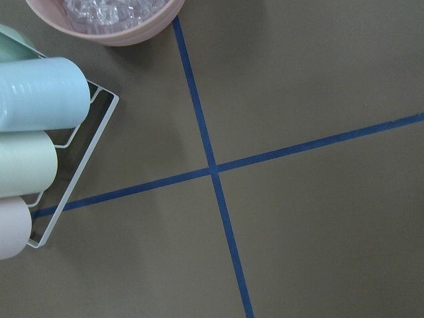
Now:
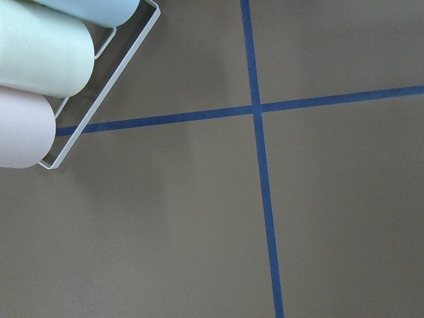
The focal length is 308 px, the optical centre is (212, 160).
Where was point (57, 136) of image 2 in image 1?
[41, 216]
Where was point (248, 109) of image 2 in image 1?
[205, 171]
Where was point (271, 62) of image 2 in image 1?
[221, 127]
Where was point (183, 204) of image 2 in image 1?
[159, 264]
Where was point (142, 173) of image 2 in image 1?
[119, 240]
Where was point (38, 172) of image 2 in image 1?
[28, 251]
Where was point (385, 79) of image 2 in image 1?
[324, 128]
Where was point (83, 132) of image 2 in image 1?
[64, 210]
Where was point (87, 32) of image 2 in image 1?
[49, 138]
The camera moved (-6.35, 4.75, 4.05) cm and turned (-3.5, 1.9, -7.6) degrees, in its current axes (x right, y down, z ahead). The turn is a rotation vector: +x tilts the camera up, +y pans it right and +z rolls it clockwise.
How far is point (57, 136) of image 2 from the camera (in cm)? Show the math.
In image 1: (41, 216)
Lens distortion: small
With the camera's turn undone = (41, 216) rotated by (3.5, -1.9, 7.6) degrees = (24, 174)
Disparity in y = 174 - 136 = 38 px
Pixels from centre = 174 - 160 = 14 px
Depth = (focal length * move down - pixels from centre * move ahead) / disparity = (308 * 4.75 - 14 * 4.05) / 38 = (1463 - 56.7) / 38 = 1406.3 / 38 = 37.0 cm
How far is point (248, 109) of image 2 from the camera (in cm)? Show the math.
In image 1: (205, 171)
Lens distortion: small
With the camera's turn undone = (205, 171) rotated by (3.5, -1.9, 7.6) degrees = (195, 151)
Disparity in x = 195 - 248 = -53 px
Pixels from centre = 195 - 212 = -17 px
Depth = (focal length * move right - pixels from centre * move ahead) / disparity = (308 * (-6.35) - (-17) * 4.05) / (-53) = (-1955.8 - (-68.85)) / (-53) = -1886.95 / (-53) = 35.6 cm
